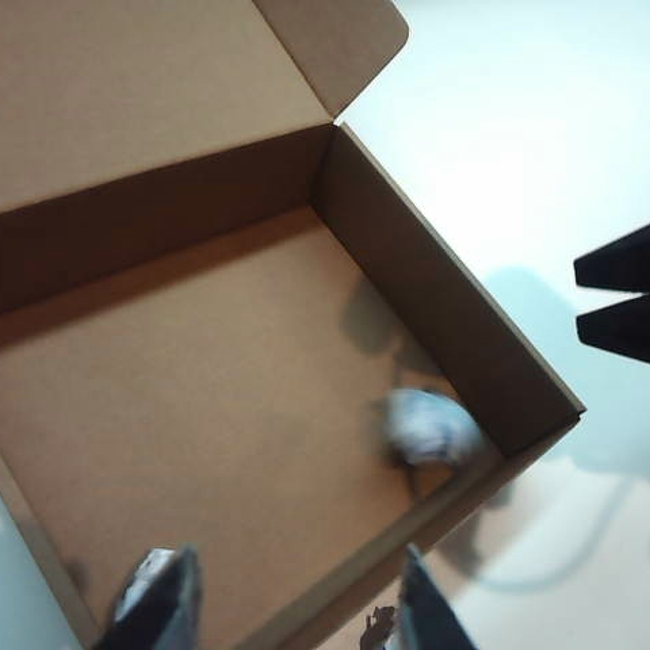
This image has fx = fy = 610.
find the forward offset of the blurred paper ball near (428, 431) from the fingertips along the gripper's pointing direction
In cm, please.

15.0 cm.

Do I correct left or right to get aligned with the blurred paper ball near (428, 431)?

Right.

